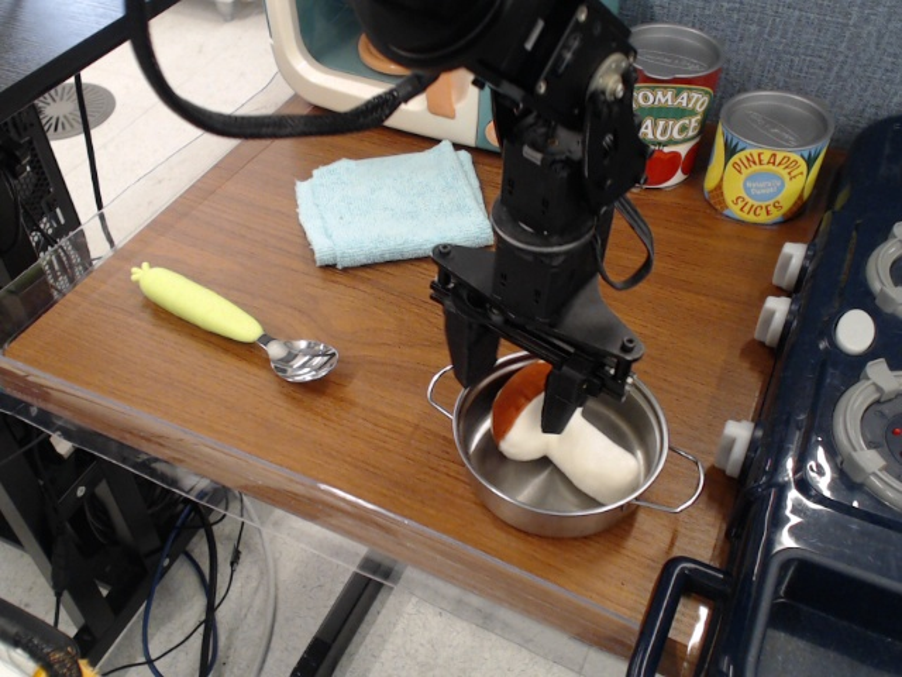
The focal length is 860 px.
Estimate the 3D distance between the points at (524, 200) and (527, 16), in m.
0.090
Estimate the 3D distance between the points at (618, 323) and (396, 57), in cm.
17.0
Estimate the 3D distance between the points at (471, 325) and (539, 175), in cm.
9.2
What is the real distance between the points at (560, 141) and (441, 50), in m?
0.096
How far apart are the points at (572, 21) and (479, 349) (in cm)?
18.4
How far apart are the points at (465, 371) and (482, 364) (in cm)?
1.2
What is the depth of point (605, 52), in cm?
25.5
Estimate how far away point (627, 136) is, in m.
0.290
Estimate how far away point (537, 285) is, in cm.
33.4
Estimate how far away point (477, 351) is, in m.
0.393
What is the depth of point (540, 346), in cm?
36.6
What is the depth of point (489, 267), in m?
0.369
